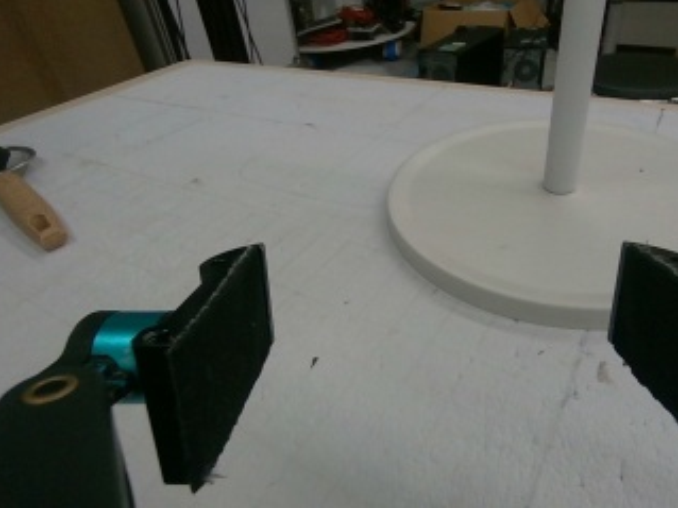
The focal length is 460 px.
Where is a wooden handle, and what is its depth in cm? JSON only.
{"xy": [28, 209], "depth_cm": 30.7}
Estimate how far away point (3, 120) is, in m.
1.496
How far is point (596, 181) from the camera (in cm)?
27.8
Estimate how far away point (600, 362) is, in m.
0.187
